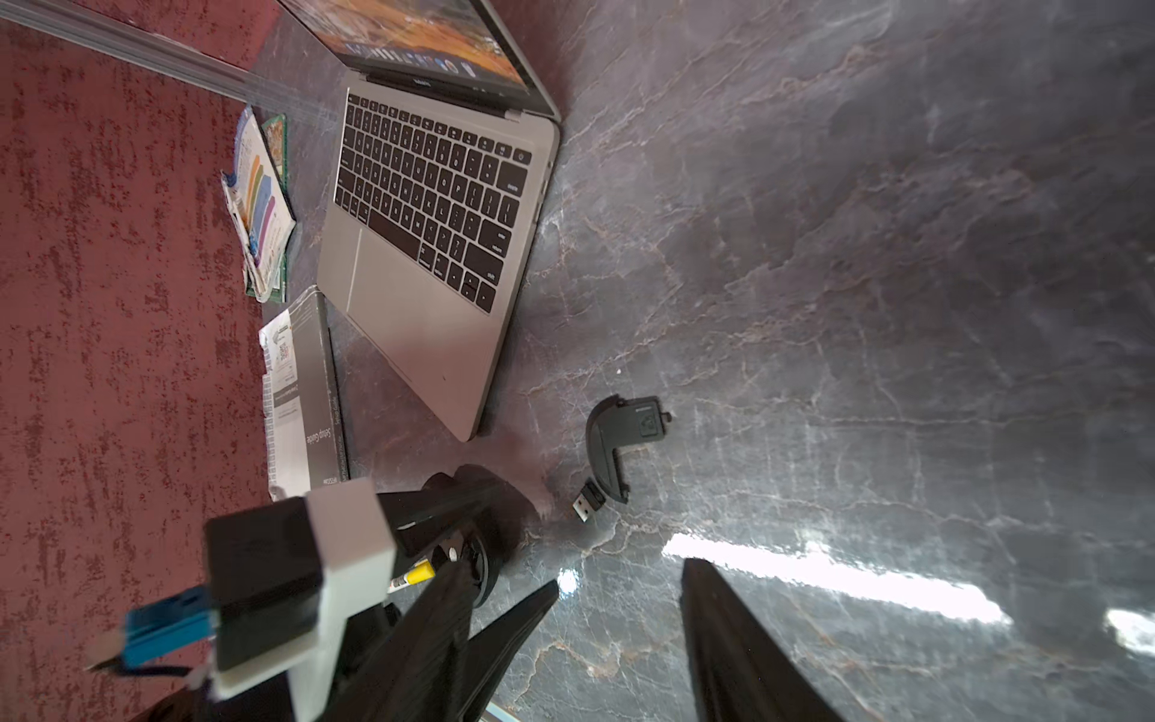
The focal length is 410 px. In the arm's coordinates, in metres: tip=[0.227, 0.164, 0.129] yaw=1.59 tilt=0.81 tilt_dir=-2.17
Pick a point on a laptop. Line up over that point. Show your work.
Laptop: at (447, 146)
Where the gripper would land: (742, 465)
Offset right in the picture ≈ -0.210 m
Offset up in the picture ≈ 0.187 m
Picture right, in the arm's axes = (cos(yaw), sin(yaw)) = (cos(1.59), sin(1.59)) = (-0.019, 1.000)
Picture up, in the arm's axes = (-sin(yaw), cos(yaw)) = (-1.000, -0.019)
Move = offset right · picture right + offset up · picture up = -0.210 · (-0.019, 1.000) + 0.187 · (-1.000, -0.019) = (-0.183, -0.214) m
Goal = tip + move = (0.227, 0.164) + (-0.183, -0.214) = (0.044, -0.050) m
Length of the move = √((-0.183)² + (-0.214)²) = 0.282 m
Lined up to begin with (within 0.02 m)? 0.282 ≥ 0.02, so no
